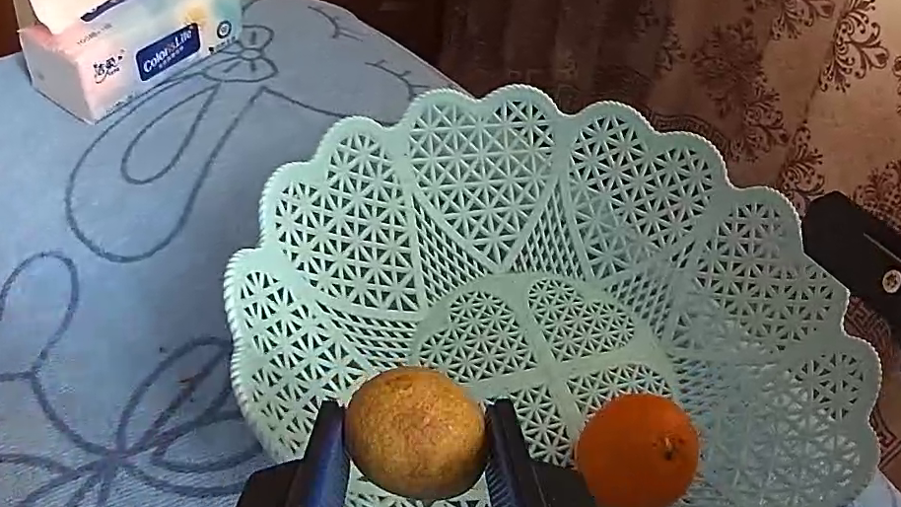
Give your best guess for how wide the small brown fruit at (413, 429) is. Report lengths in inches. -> about 1.0 inches
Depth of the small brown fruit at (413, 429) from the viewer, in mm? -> about 106 millimetres
